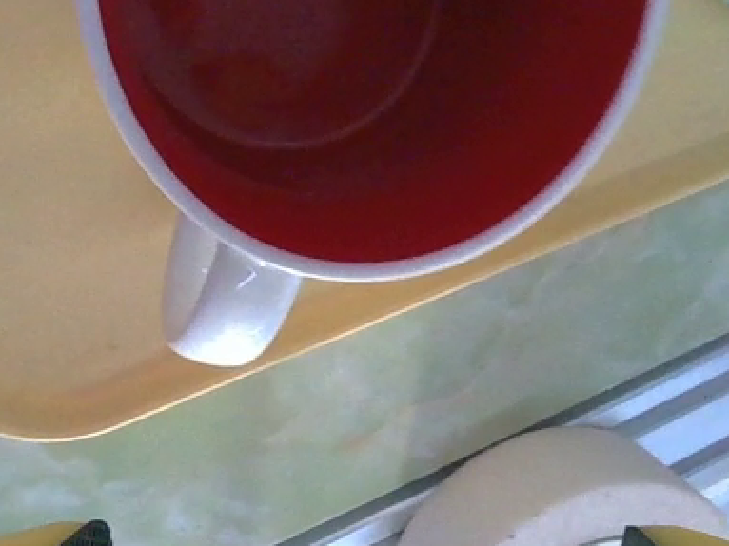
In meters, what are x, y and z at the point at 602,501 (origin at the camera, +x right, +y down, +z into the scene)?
(0.070, 0.067, 0.219)

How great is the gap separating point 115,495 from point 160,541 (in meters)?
0.022

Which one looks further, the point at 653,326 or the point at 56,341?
the point at 653,326

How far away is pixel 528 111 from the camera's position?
0.437ft

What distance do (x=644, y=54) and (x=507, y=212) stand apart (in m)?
0.031

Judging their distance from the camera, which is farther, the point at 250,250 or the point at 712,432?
the point at 712,432

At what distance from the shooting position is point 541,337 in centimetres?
23.4

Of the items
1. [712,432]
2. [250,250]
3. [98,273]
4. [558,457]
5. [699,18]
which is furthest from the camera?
[712,432]

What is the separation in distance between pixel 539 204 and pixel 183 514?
0.151 meters

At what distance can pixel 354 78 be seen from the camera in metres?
0.176

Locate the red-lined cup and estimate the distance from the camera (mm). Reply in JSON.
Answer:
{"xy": [374, 16], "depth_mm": 174}

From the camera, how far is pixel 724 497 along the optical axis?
291 mm

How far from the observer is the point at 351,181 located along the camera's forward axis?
6.17 inches

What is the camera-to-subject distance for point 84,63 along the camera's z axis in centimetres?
16.3

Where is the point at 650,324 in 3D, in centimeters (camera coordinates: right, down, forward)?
(9.4, 1.7, 24.6)

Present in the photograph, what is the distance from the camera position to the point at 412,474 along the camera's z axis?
23.8 cm

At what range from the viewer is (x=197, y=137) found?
164mm

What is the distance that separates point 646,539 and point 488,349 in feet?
0.475
